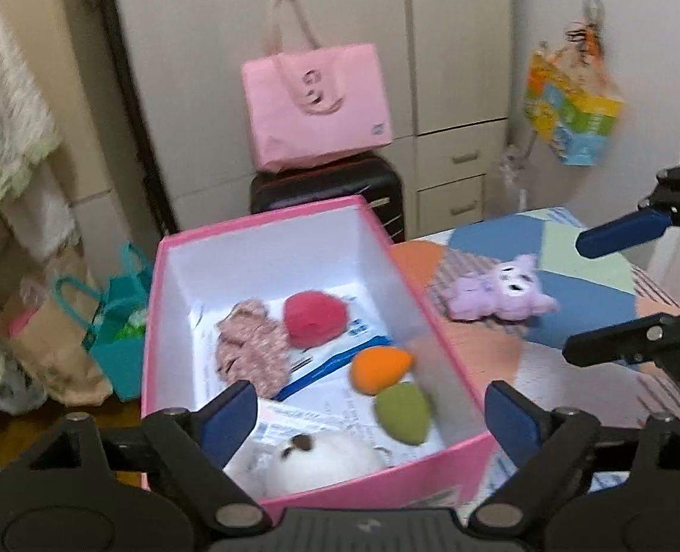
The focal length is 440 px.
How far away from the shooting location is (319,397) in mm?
377

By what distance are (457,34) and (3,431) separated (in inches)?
73.03

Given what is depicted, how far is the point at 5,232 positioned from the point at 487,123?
146.7 cm

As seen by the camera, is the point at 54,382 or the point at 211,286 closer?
the point at 211,286

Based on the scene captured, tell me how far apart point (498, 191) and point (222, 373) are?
1175 millimetres

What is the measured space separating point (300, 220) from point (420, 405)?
0.692ft

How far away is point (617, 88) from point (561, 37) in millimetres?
231

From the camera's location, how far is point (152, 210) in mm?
1294

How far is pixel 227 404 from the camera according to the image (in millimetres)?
122

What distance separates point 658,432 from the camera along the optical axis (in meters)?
0.07

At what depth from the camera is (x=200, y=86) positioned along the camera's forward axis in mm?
929

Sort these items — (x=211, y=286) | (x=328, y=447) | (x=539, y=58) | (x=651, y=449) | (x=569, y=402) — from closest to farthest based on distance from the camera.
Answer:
(x=651, y=449), (x=328, y=447), (x=569, y=402), (x=211, y=286), (x=539, y=58)

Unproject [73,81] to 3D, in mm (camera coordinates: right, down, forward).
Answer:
(-671, -485, 882)

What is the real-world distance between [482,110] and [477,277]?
0.98 m

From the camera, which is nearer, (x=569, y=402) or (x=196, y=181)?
(x=569, y=402)

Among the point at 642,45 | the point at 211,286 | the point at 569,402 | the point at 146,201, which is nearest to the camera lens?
the point at 569,402

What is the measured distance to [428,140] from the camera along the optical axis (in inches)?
48.33

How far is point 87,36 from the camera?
0.92 metres

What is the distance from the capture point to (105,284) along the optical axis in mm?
1219

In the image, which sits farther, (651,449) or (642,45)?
(642,45)

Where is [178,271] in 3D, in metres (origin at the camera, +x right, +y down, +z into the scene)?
(-0.164, -0.005, 0.428)

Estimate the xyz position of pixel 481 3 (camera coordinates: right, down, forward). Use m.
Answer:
(0.381, -0.763, 1.016)

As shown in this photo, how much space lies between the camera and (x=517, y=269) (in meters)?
0.43
